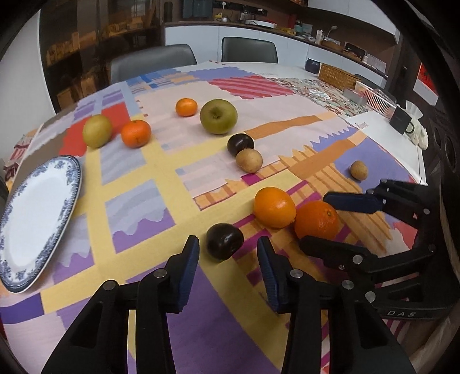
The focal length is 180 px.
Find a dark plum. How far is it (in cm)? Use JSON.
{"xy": [224, 241], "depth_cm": 11.8}
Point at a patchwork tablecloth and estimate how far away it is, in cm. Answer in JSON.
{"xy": [138, 161], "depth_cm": 19.1}
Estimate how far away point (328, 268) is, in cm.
12.7
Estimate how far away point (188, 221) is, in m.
0.148
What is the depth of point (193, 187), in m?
0.172
